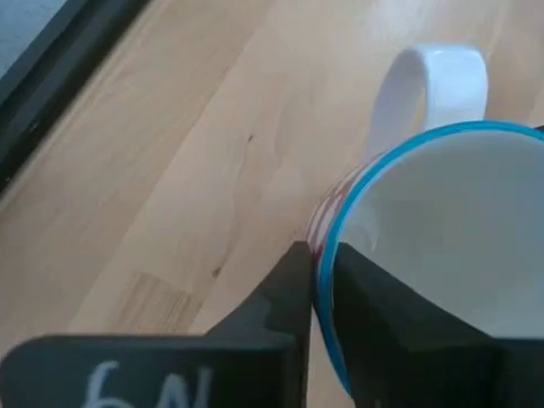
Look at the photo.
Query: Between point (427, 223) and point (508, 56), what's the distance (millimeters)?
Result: The vector from point (427, 223) to point (508, 56) has a length of 209 mm.
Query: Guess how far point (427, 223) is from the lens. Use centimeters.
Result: From the viewpoint of this photo, point (427, 223) is 13.0 cm away.
